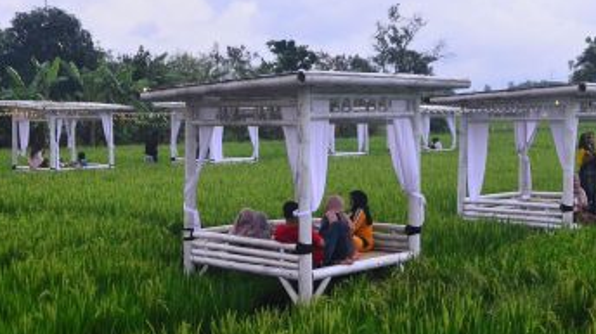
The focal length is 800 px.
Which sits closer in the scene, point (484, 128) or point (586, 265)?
point (586, 265)

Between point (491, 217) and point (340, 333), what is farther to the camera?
point (491, 217)

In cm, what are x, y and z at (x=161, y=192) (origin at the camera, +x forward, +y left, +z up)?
(1637, 276, -53)

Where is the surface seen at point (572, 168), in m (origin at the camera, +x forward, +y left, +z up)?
(11.40, -4.01, -0.03)

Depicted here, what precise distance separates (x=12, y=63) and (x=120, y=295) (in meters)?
41.6

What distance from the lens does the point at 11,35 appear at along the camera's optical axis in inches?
1867

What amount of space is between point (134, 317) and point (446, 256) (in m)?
3.81

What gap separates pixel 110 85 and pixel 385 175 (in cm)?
2249

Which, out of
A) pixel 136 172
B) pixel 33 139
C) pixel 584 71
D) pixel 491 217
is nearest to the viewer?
pixel 491 217

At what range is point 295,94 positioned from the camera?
852 cm

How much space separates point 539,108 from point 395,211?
286 cm

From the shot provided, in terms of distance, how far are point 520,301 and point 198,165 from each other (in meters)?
4.60

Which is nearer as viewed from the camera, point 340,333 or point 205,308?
point 340,333

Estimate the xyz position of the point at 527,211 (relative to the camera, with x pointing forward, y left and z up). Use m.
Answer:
(11.99, -3.51, -0.69)

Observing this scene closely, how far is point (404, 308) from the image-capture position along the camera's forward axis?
700cm

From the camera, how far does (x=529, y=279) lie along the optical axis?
7.87 meters

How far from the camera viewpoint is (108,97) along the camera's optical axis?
1544 inches

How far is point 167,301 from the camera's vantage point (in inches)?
311

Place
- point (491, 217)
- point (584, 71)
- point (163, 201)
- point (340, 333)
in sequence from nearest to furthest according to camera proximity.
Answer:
point (340, 333)
point (491, 217)
point (163, 201)
point (584, 71)

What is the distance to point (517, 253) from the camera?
29.2 ft

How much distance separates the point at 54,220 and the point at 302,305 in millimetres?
6035

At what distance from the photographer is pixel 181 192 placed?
54.0ft

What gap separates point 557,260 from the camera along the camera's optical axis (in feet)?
27.2
